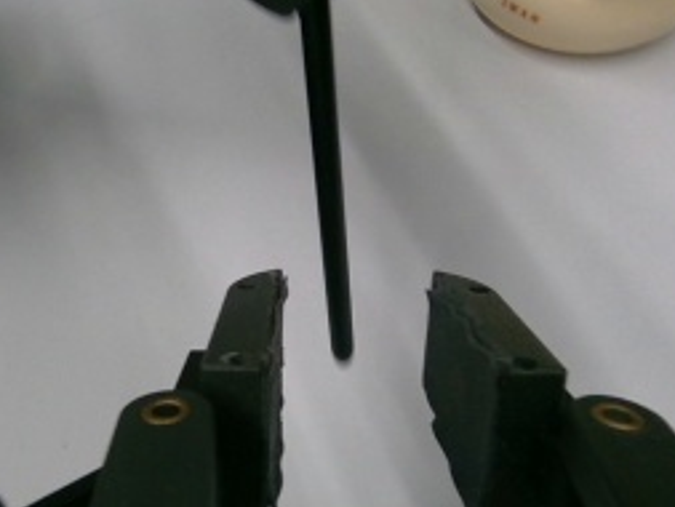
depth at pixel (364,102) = 250 millimeters
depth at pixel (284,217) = 222 millimeters
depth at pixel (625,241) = 214 millimeters
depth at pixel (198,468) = 61 millimeters
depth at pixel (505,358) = 75 millimeters
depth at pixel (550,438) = 74 millimeters
